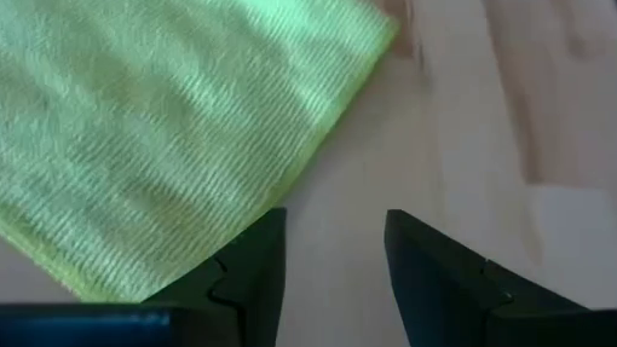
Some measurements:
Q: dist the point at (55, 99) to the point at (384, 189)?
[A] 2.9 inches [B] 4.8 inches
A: [B]
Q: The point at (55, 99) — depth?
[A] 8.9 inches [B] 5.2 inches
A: [B]
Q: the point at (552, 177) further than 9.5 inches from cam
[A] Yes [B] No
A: [B]
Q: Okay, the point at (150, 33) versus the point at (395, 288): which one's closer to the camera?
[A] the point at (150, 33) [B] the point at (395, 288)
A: [B]
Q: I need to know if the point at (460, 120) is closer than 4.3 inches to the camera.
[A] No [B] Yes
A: [A]
